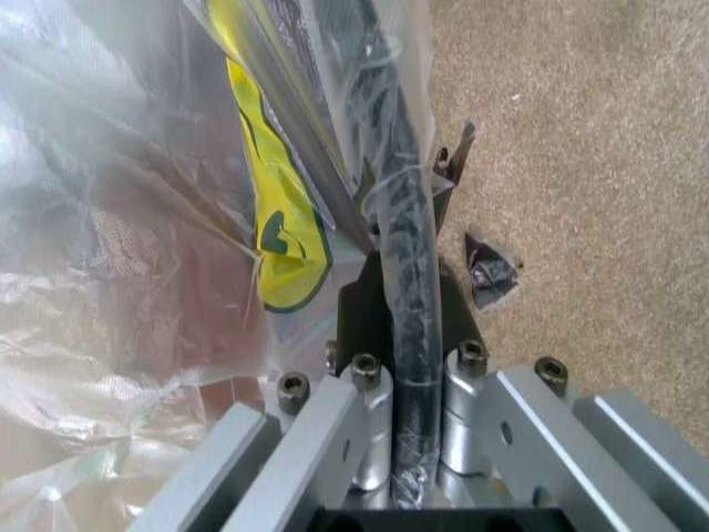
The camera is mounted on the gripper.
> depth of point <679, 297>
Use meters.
0.330 meters, roughly.
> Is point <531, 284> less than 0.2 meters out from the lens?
no
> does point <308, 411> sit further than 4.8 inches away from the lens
no
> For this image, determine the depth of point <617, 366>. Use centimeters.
Close to 34.5 centimeters.
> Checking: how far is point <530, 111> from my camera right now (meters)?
Close to 0.359 meters.
